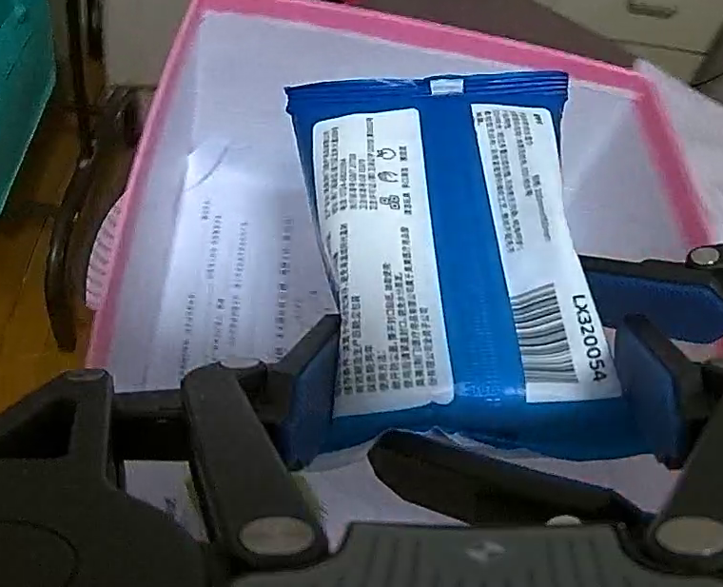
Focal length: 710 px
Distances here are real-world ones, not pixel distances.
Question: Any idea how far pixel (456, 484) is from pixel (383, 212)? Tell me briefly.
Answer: Around 0.064 meters.

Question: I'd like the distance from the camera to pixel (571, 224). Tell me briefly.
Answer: The camera is 0.350 meters from pixel (571, 224).

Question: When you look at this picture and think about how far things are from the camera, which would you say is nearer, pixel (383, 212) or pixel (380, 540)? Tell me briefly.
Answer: Pixel (380, 540).

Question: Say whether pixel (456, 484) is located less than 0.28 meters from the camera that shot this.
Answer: Yes.

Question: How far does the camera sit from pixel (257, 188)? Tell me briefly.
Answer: Roughly 0.339 meters.

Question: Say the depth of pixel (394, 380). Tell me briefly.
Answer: Looks like 0.136 meters.

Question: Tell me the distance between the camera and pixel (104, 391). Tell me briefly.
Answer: The camera is 0.097 meters from pixel (104, 391).

